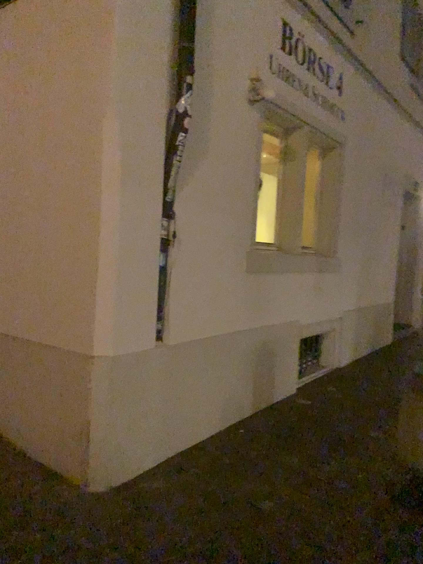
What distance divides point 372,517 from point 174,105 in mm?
2659

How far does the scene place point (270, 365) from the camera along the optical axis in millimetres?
4250

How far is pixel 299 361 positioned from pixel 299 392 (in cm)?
32

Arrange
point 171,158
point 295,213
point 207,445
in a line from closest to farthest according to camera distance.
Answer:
point 171,158
point 207,445
point 295,213

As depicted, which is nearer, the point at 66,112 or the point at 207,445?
the point at 66,112

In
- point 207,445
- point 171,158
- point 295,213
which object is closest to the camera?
point 171,158

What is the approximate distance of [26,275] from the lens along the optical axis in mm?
3031

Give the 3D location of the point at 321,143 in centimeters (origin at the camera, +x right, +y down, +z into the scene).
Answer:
(112, -134, 474)

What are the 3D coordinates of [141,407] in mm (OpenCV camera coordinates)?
(-427, 808, 2877)

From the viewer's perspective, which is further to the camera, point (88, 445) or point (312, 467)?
point (312, 467)

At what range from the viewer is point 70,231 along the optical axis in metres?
2.76

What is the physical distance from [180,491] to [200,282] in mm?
1344

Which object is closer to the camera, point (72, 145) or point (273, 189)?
point (72, 145)

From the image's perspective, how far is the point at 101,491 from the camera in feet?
8.66

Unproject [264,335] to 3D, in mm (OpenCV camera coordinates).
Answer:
(471, 517, 4109)

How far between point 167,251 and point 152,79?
40.5 inches

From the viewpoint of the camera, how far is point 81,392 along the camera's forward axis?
105 inches

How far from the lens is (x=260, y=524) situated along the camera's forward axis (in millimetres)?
2457

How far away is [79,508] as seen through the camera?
8.07 feet

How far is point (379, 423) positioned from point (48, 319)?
2.85 meters

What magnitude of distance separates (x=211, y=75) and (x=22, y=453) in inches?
110

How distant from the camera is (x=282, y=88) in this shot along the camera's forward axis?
160 inches

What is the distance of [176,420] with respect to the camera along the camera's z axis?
3178mm
